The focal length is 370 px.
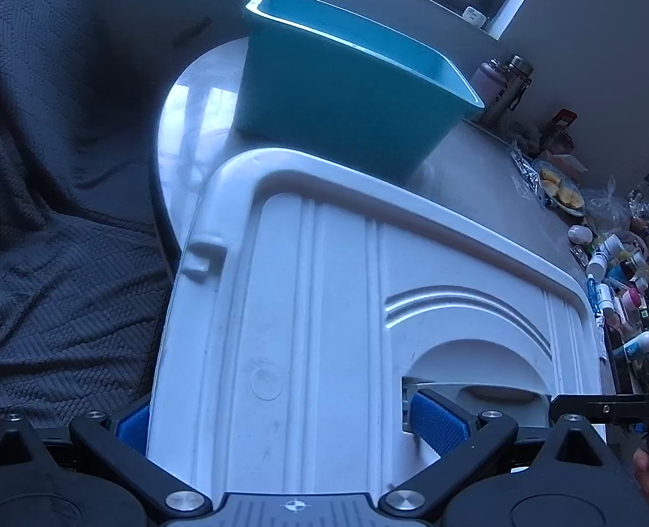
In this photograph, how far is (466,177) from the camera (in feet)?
2.16

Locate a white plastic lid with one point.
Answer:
(326, 282)

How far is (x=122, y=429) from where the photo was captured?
0.287ft

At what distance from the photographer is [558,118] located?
36.22 inches

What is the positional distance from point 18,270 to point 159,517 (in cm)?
71.2

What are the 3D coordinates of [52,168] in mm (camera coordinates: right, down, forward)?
(-526, -203, 581)

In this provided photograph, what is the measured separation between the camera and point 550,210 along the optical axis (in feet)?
2.57

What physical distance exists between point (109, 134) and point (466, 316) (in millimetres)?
949

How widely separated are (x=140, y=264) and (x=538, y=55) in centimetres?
114.0

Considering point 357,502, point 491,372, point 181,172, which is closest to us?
point 357,502

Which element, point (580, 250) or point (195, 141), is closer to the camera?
point (195, 141)

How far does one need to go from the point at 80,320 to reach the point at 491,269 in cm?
62.2

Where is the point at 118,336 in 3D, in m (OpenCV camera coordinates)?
(-0.347, 0.117, 0.558)

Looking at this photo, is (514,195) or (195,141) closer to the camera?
(195,141)

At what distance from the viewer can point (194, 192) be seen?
357 mm

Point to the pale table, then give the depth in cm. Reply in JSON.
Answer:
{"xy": [201, 102], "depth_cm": 48.0}

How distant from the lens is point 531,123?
3.185ft

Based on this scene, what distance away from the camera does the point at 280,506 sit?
59 millimetres

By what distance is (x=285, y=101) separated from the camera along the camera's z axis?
439 millimetres

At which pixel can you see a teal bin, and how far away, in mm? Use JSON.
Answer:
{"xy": [351, 83], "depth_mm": 412}
